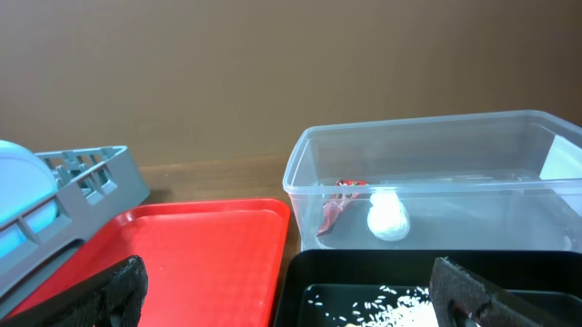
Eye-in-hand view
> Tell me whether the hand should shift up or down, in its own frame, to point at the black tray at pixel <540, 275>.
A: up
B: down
B: down
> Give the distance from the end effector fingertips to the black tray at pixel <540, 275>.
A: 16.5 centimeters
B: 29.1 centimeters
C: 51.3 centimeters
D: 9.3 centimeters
B: 29.1 centimeters
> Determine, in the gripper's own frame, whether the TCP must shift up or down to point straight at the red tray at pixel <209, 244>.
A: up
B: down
B: down
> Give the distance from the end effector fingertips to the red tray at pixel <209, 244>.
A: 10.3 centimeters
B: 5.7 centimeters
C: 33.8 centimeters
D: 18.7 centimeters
C: 33.8 centimeters
